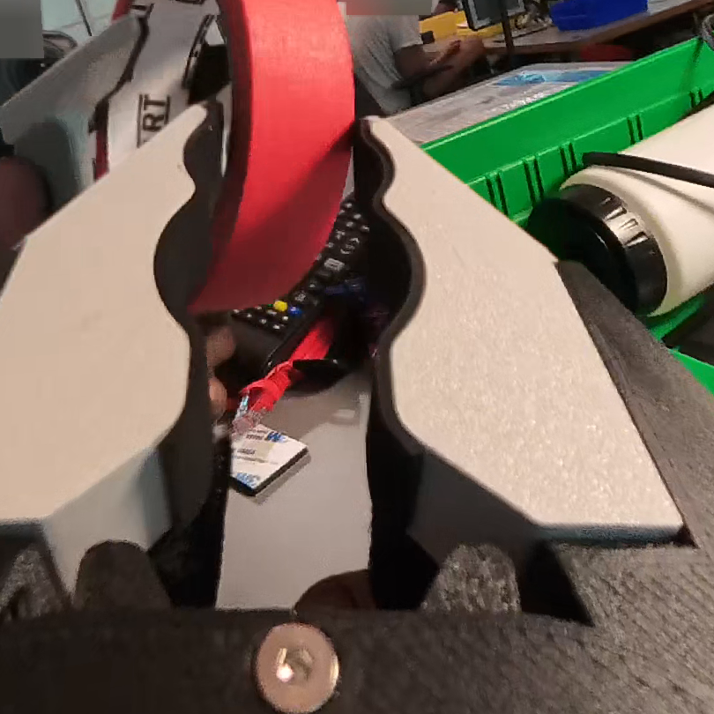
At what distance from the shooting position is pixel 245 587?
0.888ft

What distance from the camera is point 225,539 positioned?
29.2 centimetres

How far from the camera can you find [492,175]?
343mm

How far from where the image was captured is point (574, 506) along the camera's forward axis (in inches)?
2.92

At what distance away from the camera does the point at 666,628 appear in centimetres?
6.7

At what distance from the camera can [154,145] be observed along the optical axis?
0.110 m

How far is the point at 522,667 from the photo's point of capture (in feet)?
0.196

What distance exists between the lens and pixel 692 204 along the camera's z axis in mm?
305

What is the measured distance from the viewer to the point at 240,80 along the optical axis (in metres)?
0.120
